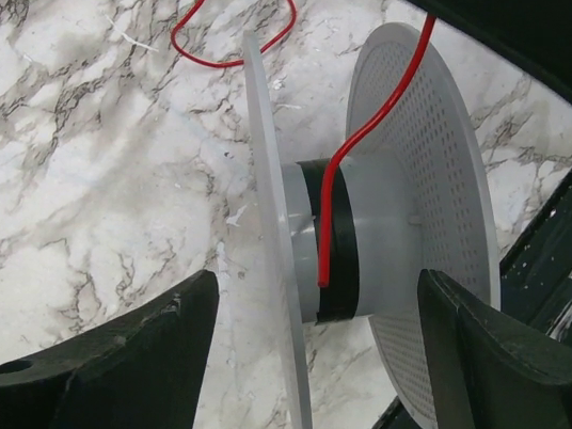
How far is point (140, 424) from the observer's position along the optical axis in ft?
0.30

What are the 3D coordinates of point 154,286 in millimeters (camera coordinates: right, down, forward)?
(-88, 49, 324)

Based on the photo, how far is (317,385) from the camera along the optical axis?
0.33m

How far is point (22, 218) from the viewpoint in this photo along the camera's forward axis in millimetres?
319

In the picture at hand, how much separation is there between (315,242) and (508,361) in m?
0.11

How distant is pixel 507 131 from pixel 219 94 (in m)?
0.22

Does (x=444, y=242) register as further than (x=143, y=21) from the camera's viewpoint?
No

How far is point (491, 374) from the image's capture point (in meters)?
0.08

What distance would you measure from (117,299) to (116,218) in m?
0.05

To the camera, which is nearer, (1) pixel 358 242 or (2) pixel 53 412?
(2) pixel 53 412

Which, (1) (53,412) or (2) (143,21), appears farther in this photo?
(2) (143,21)

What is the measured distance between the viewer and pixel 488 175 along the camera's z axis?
1.124 ft

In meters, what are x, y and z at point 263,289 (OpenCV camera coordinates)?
(-0.015, 0.053, 0.329)

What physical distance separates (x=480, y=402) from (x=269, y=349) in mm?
256

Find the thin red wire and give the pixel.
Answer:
[326, 211]

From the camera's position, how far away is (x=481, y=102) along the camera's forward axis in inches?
13.52

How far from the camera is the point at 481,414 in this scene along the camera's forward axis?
0.275ft

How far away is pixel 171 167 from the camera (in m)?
0.33
